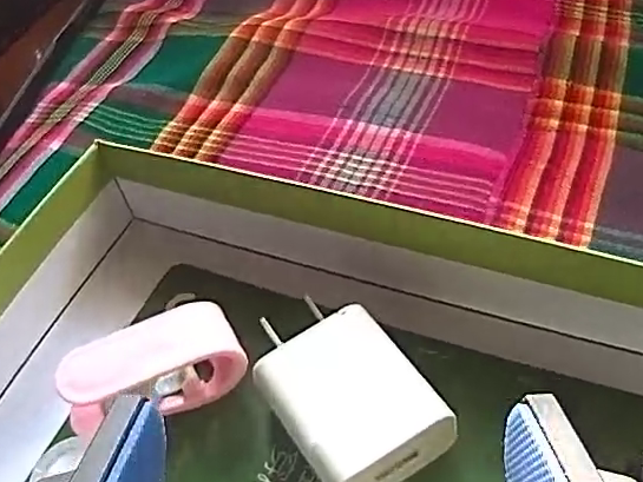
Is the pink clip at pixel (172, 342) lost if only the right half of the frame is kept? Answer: Yes.
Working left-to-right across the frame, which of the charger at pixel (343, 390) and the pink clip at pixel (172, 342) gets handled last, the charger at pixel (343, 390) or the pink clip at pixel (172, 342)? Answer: The charger.
